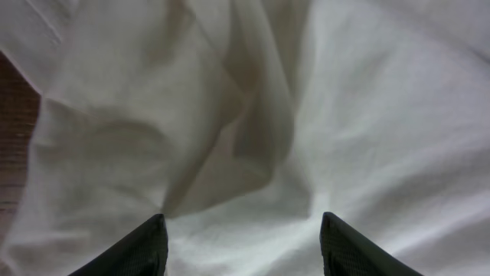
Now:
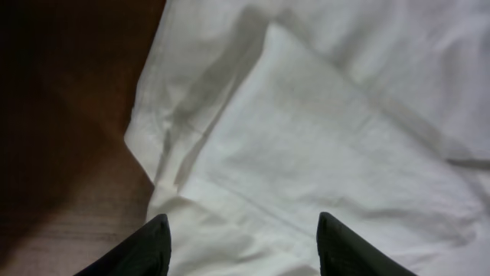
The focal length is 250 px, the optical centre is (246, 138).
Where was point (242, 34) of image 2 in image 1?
out of view
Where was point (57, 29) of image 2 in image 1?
out of view
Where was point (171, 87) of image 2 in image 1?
out of view
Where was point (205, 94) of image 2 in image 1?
out of view
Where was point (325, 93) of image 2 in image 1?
out of view
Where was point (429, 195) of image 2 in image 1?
out of view
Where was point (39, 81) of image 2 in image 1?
out of view
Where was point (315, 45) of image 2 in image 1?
out of view
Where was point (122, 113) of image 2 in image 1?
out of view
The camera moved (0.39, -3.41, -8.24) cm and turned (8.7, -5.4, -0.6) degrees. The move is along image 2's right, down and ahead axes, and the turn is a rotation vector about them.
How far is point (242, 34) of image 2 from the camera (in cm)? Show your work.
Same point in image 1: out of view, so can't triangulate
Depth ≈ 16.8 cm
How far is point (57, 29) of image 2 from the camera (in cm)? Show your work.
Same point in image 1: out of view, so can't triangulate
Depth ≈ 16.8 cm
